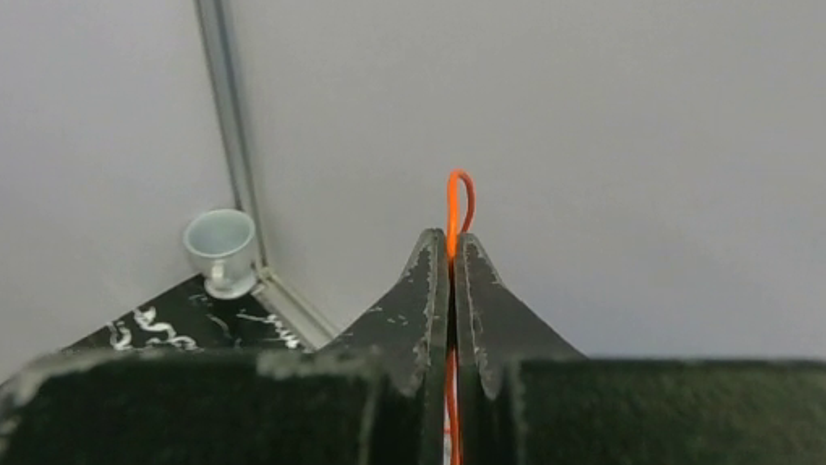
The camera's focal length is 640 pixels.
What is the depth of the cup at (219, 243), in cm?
85.8
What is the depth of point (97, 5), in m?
0.61
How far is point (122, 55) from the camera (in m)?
0.66
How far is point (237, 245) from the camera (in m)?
0.83
